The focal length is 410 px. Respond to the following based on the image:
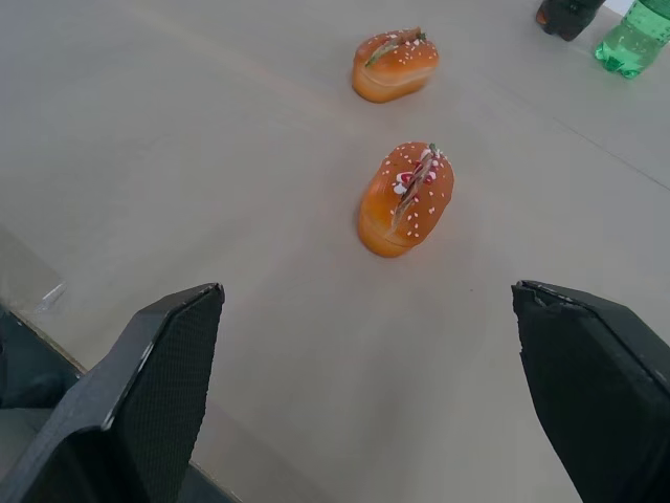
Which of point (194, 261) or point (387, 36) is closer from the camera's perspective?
point (194, 261)

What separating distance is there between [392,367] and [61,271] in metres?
0.16

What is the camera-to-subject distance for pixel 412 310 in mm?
220

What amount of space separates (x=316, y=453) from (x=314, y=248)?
10.3 centimetres

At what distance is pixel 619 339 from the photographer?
6.6cm

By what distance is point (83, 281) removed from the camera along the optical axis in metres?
0.19

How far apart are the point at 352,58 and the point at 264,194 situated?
0.17m

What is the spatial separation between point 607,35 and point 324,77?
14.68 inches

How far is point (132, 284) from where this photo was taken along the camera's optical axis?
190 millimetres

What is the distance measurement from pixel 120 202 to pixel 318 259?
0.349 feet

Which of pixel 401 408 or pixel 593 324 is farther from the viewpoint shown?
pixel 401 408

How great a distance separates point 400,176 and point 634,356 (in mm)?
179

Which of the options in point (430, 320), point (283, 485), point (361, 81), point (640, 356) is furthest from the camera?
point (361, 81)

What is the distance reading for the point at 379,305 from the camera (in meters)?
0.22

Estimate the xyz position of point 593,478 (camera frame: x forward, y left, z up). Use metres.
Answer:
(0.067, -0.043, -0.037)

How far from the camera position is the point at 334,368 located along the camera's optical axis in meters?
0.19

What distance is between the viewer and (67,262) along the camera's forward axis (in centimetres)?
18.8

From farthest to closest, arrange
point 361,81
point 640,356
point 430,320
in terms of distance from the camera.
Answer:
point 361,81 > point 430,320 > point 640,356

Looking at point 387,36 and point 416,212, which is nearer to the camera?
point 416,212

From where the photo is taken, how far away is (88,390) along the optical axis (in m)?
0.06

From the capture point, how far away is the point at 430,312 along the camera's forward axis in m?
0.22

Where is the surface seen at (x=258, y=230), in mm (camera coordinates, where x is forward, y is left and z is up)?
(226, 39, 13)

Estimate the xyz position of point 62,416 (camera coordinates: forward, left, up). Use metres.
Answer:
(0.058, 0.037, -0.023)
